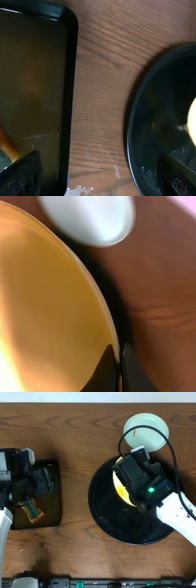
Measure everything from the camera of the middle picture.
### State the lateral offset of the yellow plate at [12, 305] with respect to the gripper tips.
8 centimeters left

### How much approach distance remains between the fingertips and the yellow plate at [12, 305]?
About 5 centimeters

